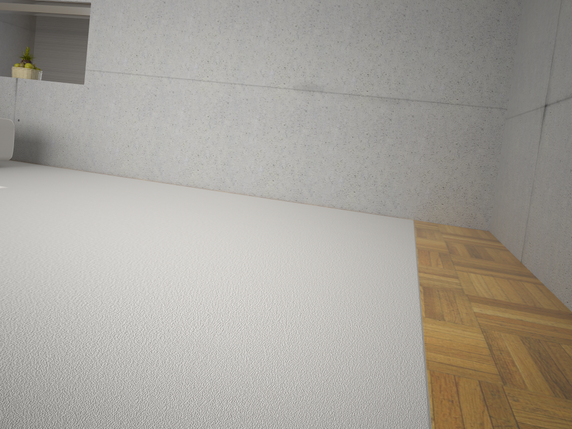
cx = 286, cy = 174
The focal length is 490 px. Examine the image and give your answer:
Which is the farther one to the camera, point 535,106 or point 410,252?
point 535,106

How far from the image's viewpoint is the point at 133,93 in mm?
5657

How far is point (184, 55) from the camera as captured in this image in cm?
548

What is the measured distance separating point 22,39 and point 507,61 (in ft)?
31.7

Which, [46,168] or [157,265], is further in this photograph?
[46,168]

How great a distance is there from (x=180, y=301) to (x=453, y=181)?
3.64 metres

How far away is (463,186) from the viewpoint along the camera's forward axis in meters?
4.84

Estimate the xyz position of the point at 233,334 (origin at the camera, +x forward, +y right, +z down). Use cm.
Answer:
(164, -17, 53)

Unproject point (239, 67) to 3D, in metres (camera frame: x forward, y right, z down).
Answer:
(5.34, -0.50, -1.16)

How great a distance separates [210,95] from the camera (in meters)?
5.43

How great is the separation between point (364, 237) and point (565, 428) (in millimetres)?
2421

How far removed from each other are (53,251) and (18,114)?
14.4ft

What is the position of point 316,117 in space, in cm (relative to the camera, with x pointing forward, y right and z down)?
(516, 32, -60)

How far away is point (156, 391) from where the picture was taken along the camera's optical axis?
124cm

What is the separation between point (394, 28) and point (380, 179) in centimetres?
151

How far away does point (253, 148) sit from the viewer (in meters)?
5.34

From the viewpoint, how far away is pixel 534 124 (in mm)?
3597

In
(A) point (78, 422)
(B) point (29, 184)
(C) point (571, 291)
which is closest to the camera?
(A) point (78, 422)

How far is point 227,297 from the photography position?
6.57 feet

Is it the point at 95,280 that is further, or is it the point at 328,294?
the point at 328,294

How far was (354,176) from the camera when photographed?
5.09m

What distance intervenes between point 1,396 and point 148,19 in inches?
199

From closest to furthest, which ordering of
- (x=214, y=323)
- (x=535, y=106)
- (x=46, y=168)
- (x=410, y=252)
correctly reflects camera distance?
(x=214, y=323), (x=410, y=252), (x=535, y=106), (x=46, y=168)
